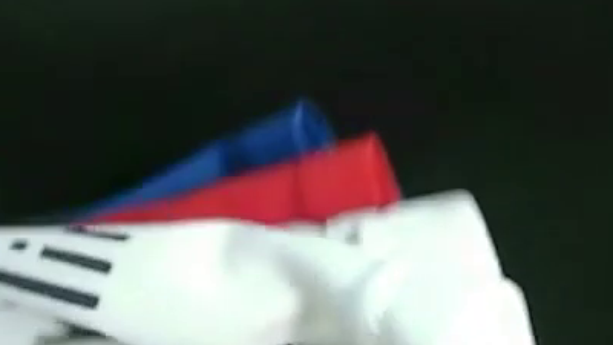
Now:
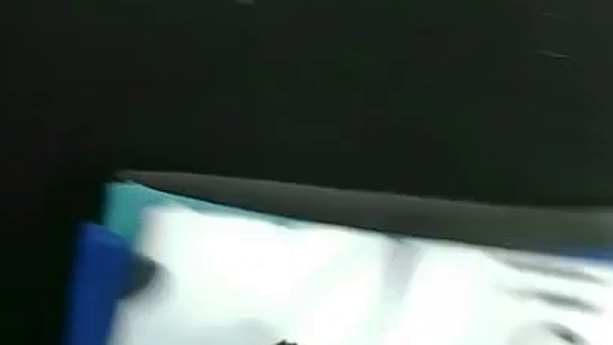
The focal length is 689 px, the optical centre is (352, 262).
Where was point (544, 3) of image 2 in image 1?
out of view
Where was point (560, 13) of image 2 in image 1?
[172, 2]
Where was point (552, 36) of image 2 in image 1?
[168, 25]
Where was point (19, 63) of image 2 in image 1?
out of view
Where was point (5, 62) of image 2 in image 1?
out of view
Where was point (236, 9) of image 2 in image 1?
out of view
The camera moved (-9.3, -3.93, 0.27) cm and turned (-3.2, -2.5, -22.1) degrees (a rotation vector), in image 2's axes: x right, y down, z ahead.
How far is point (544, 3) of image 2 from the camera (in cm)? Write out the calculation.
Same point in image 1: out of view, so can't triangulate
Depth by eye ~ 26.7 cm
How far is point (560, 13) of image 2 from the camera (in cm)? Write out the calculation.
Same point in image 1: (172, 2)
Lens distortion: small
Corrected for the turn = (172, 2) rotated by (3.2, 2.5, 22.1) degrees = (319, -84)
Parallax in x = 319 - 560 = -241 px
Pixels from centre = 319 - 352 = -33 px
Depth = (focal length * move right - pixels from centre * move ahead) / parallax = (689 * (-9.3) - (-33) * 0.27) / (-241) = (-6407.7 - (-8.91)) / (-241) = -6398.79 / (-241) = 26.6 cm
